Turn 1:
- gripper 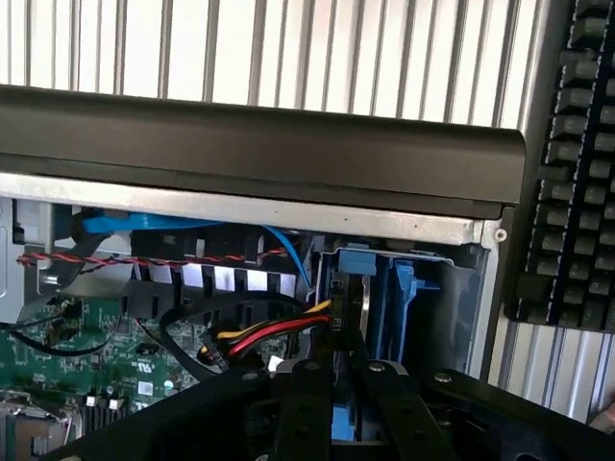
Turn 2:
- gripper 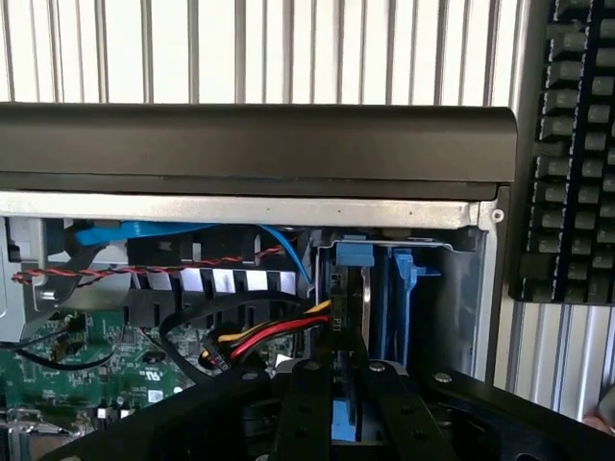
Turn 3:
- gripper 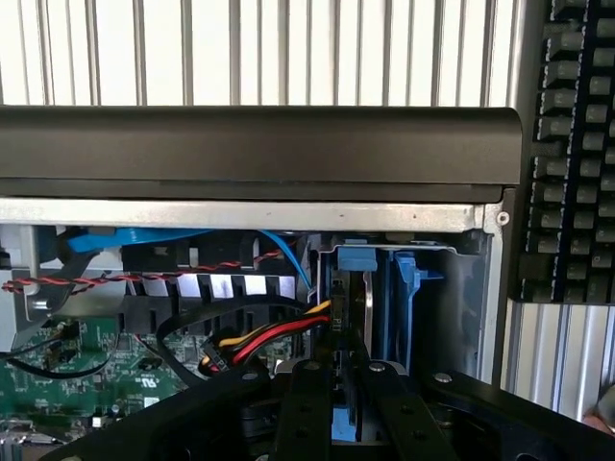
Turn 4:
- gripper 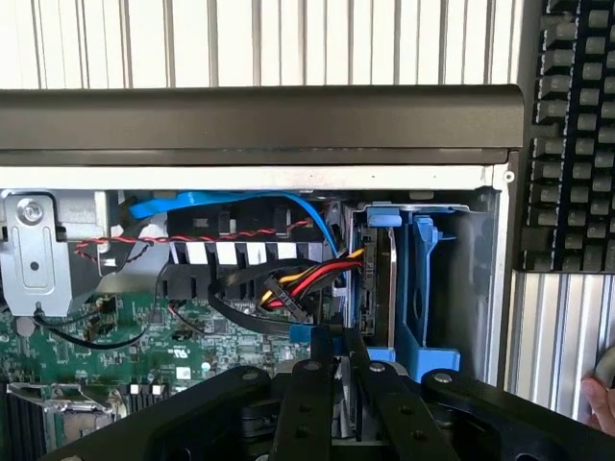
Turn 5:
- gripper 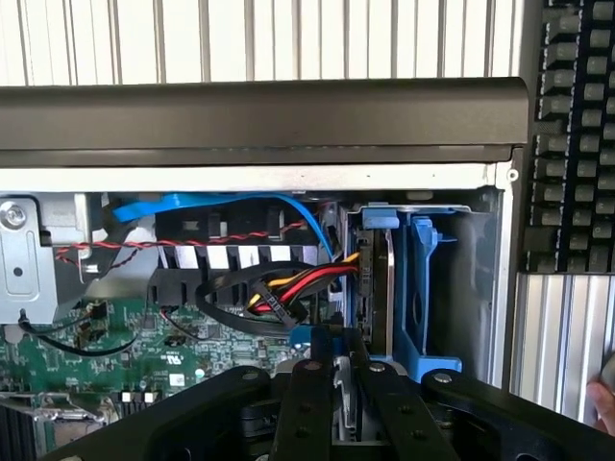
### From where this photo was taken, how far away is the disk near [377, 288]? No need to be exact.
189 mm

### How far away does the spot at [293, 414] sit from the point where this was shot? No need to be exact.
82 mm

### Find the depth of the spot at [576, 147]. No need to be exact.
293 mm

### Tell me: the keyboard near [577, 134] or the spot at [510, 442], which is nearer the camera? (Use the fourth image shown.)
The spot at [510, 442]

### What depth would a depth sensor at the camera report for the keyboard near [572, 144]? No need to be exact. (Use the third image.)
276 mm

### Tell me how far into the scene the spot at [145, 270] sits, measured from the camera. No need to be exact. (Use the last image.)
345 mm

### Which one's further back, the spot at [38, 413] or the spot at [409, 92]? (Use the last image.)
The spot at [38, 413]

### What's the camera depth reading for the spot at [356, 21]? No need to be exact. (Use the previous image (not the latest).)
335 mm

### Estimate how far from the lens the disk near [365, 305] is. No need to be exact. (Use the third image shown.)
172 mm

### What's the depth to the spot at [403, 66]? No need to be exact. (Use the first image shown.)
316 mm

